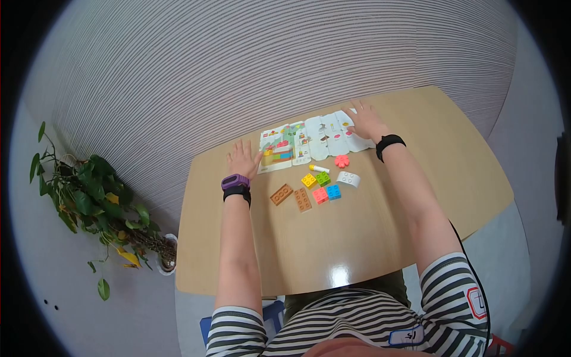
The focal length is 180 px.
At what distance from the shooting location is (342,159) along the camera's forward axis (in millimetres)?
494

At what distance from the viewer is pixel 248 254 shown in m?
0.30

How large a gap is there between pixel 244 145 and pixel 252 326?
449 mm

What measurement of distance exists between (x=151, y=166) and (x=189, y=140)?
315 millimetres

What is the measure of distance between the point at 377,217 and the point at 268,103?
20.58 inches

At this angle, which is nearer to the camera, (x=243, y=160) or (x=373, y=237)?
(x=373, y=237)

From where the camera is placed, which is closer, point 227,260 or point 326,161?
point 227,260

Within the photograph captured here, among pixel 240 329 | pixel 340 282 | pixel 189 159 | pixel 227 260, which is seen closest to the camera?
pixel 240 329

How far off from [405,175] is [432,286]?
0.596 ft

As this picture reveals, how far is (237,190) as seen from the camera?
0.38 m

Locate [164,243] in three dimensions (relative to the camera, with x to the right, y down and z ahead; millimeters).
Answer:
(-966, 496, 1116)

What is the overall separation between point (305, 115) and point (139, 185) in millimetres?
1044

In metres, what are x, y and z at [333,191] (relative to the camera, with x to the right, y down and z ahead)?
(0.113, 0.029, 0.452)

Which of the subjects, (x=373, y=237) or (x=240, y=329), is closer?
(x=240, y=329)

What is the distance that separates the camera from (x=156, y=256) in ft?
3.51

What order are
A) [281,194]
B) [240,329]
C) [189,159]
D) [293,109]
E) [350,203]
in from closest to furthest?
[240,329]
[350,203]
[281,194]
[293,109]
[189,159]

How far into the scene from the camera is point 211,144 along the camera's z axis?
29.22 inches

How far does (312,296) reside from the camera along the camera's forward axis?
17.85 inches

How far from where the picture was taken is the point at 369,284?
1.338ft

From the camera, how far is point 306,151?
57.2 centimetres

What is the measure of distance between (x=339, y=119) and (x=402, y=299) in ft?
2.01

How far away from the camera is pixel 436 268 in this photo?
0.15 m

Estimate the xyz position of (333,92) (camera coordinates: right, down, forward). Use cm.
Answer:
(16.5, -32.1, 61.0)
